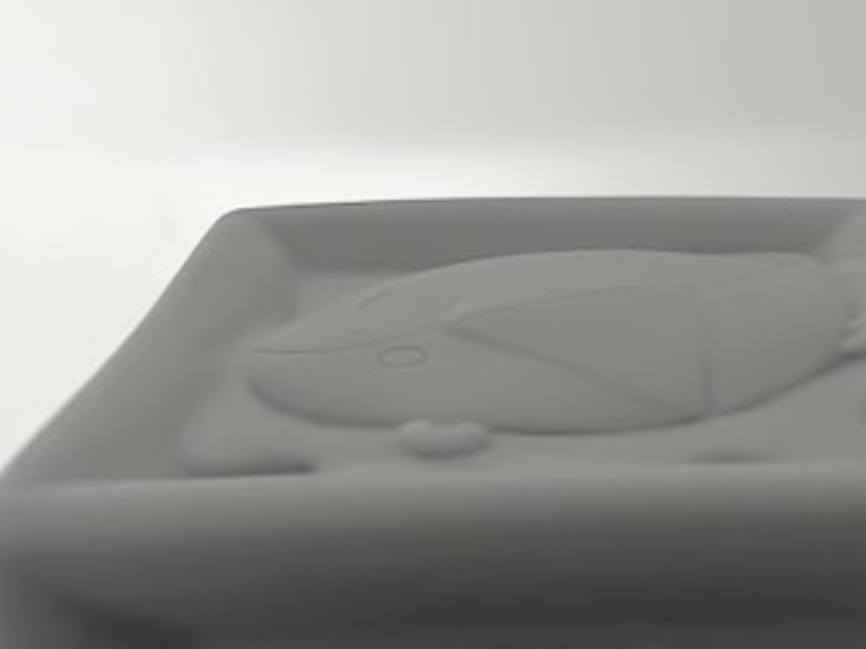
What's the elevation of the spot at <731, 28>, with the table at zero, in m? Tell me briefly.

The spot at <731, 28> is 0.000 m above the table.

